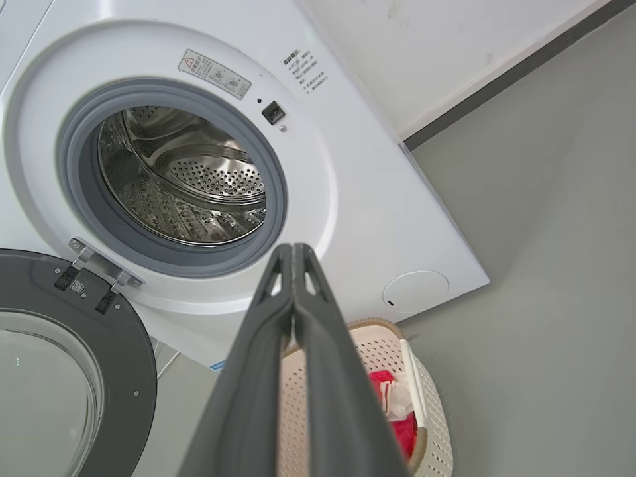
viewer distance to the spot at (x=472, y=133) (centimeters) = 93.9
viewer distance to the spot at (x=79, y=22) (centimeters) = 32.2
viewer distance to the spot at (x=218, y=304) (centimeters) = 62.6
viewer distance to the spot at (x=96, y=452) (centimeters) = 47.8
viewer distance to the spot at (x=122, y=363) (centimeters) = 52.9
viewer distance to the spot at (x=33, y=267) (centimeters) = 46.4
the spot at (x=344, y=81) camera depth (centimeters) = 37.3
